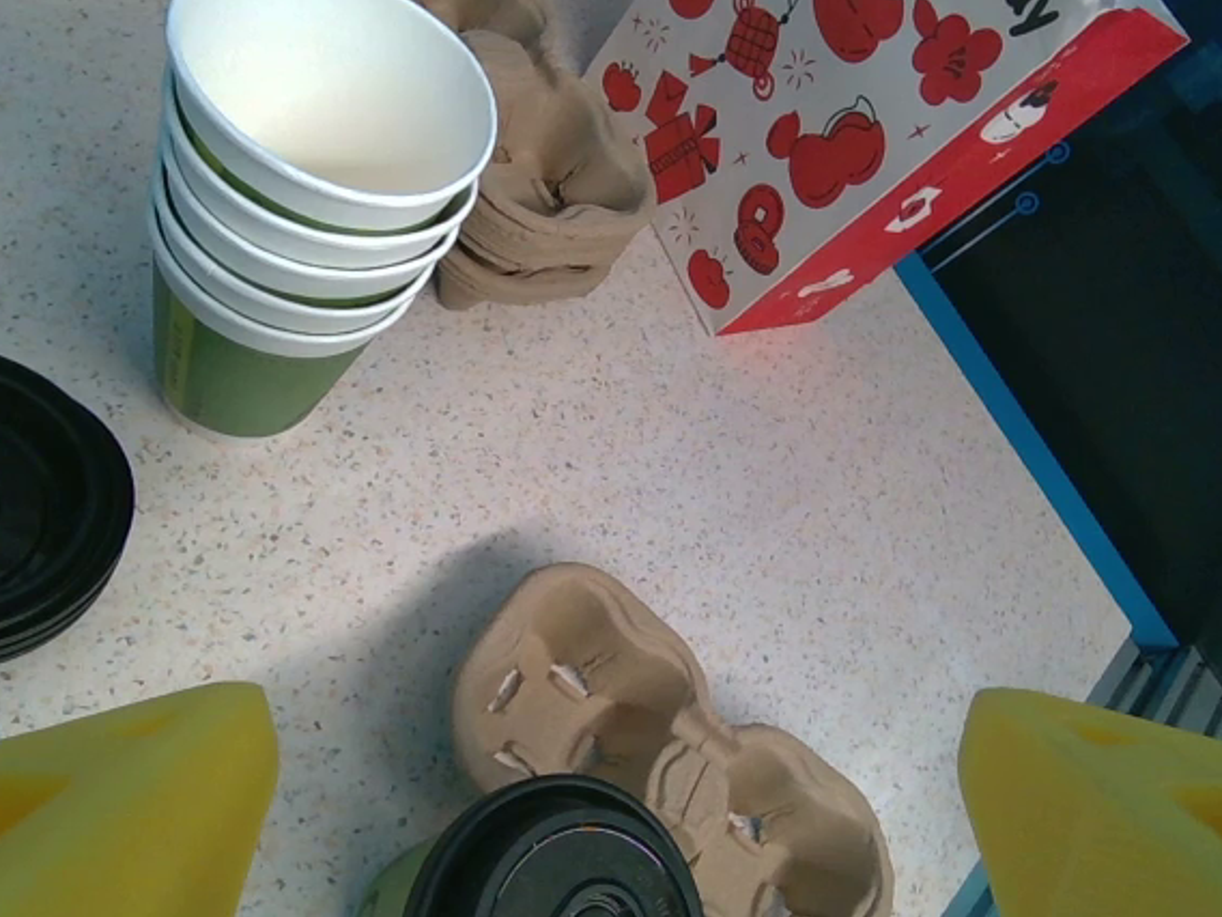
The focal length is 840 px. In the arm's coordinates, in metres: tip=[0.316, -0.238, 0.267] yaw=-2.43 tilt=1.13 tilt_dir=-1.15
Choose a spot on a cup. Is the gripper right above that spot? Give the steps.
Cup: at (541, 879)
Going straight down, the gripper lands at: (222, 876)
Offset right in the picture ≈ 0.059 m
Offset up in the picture ≈ -0.003 m
Picture right, in the arm's axes = (cos(yaw), sin(yaw)) = (cos(-2.43), sin(-2.43)) = (-0.757, -0.653)
Picture up, in the arm's axes = (-sin(yaw), cos(yaw)) = (0.653, -0.757)
Move = offset right * picture right + offset up * picture up = 0.059 * (-0.757, -0.653) + (-0.003) * (0.653, -0.757) = (-0.047, -0.036) m
Goal = tip + move = (0.316, -0.238) + (-0.047, -0.036) = (0.269, -0.274) m
Length of the move = sqrt((-0.047)^2 + (-0.036)^2) = 0.059 m
Lined up (within 0.02 m)? 0.059 >= 0.02, so no
